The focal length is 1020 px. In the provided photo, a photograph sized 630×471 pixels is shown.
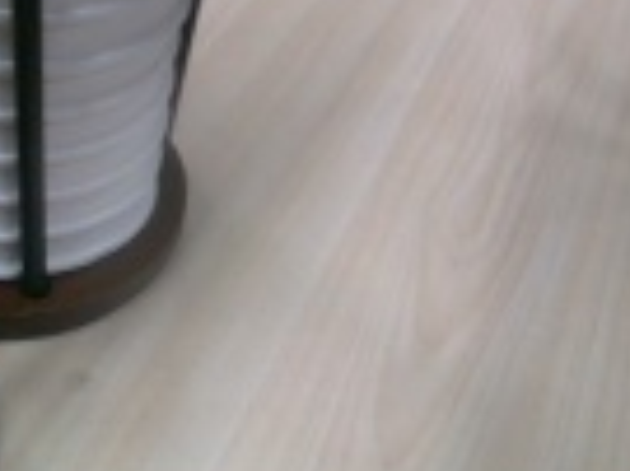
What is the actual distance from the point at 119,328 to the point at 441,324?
96mm

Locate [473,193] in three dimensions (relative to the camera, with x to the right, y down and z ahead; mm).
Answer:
(54, -15, 357)

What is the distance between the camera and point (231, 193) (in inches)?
12.91

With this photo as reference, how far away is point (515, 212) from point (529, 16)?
13.9 centimetres

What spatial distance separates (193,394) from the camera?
0.889ft

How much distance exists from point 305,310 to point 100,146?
85mm

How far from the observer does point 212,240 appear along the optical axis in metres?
0.311

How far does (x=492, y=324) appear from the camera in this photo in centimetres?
31.5

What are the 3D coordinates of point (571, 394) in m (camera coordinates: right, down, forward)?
(0.073, 0.044, 0.303)

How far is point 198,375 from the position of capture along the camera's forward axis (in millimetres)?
275

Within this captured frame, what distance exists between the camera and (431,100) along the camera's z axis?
39.3 cm

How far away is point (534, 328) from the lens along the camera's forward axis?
1.041 feet

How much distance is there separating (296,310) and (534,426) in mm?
73

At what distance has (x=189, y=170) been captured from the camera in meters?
0.332

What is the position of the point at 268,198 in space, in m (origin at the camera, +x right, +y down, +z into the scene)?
(-0.016, -0.013, 0.331)

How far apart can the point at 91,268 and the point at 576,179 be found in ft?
0.615

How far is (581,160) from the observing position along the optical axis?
38.6 cm
